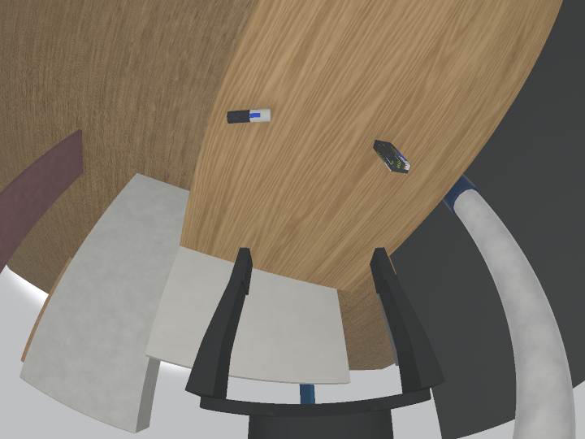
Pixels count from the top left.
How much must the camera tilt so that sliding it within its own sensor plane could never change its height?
40 deg.

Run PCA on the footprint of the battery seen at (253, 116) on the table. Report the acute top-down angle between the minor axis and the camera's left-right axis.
88 deg.

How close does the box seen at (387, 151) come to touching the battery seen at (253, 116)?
7.4 inches.

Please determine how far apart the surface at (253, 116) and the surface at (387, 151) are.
8.8 inches.

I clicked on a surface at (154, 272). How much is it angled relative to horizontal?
90 deg.

